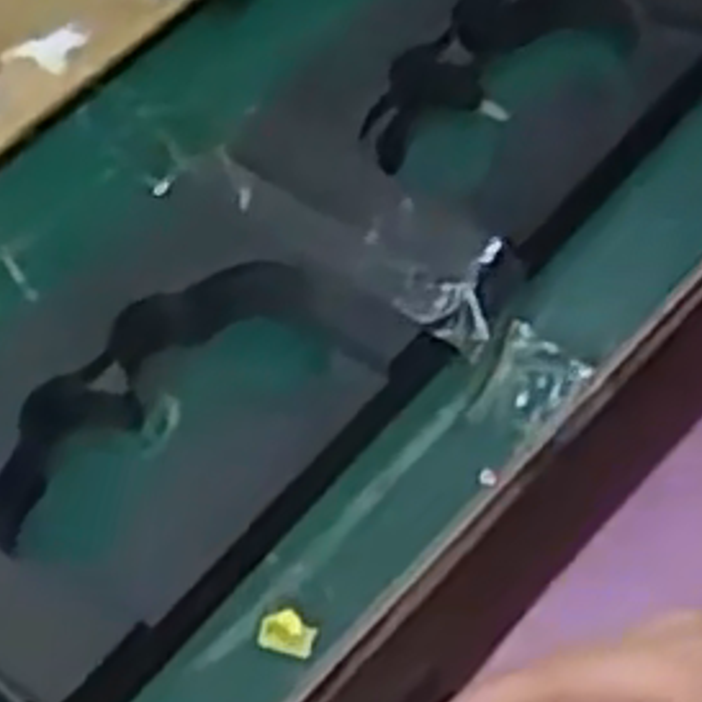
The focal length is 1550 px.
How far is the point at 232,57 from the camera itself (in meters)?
0.688

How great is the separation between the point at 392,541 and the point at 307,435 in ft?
0.169

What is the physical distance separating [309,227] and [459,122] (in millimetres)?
93

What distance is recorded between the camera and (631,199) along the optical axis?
2.013 ft

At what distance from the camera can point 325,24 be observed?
69.6 centimetres

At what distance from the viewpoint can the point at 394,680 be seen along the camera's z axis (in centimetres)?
61.3

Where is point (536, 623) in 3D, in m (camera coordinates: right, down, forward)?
(0.072, 0.104, 0.608)

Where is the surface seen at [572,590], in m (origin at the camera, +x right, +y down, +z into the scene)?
(0.086, 0.093, 0.613)

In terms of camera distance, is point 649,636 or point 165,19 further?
point 165,19

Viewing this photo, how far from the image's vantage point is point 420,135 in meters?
0.631

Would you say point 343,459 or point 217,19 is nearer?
point 343,459

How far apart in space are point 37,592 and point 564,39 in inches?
12.55

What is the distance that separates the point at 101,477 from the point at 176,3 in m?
0.233

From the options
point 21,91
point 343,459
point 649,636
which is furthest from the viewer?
point 21,91

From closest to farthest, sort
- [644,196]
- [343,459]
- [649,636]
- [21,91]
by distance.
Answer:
[649,636]
[343,459]
[644,196]
[21,91]

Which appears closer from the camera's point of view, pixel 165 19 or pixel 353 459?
pixel 353 459

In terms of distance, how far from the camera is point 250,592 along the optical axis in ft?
1.789

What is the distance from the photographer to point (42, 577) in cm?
52.7

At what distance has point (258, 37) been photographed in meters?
0.692

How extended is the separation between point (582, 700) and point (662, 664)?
0.086ft

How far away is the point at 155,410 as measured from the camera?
0.588 m

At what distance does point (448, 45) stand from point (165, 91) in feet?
0.435

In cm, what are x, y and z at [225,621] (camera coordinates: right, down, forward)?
(-4.2, 9.1, 54.3)
